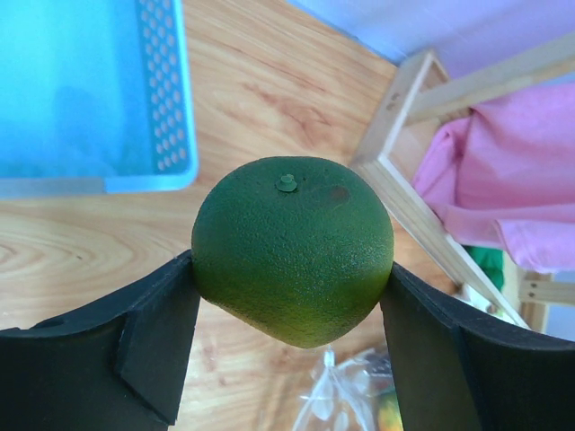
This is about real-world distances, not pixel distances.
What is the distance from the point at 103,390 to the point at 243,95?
0.364m

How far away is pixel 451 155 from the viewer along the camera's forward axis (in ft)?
1.985

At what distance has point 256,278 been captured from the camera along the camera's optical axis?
0.350 feet

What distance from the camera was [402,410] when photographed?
0.112 metres

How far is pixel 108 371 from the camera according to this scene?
71 millimetres

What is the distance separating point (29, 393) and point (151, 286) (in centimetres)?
4.8

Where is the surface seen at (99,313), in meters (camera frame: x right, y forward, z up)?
(-0.045, 0.081, -0.022)

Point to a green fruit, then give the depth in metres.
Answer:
(292, 251), 0.105 metres

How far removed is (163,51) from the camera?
0.283 meters

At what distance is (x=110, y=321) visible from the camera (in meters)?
0.075

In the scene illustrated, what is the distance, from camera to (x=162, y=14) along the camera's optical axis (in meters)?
0.278

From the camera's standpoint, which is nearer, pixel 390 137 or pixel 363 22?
pixel 390 137

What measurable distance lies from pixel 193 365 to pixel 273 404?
0.354 ft

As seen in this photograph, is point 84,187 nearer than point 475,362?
No

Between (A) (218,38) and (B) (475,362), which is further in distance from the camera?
(A) (218,38)

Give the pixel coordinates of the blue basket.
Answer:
(81,90)

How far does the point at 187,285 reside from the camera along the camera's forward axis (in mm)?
123

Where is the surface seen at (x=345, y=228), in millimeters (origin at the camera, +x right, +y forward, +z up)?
(16, 109, -3)

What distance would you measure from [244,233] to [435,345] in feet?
0.200
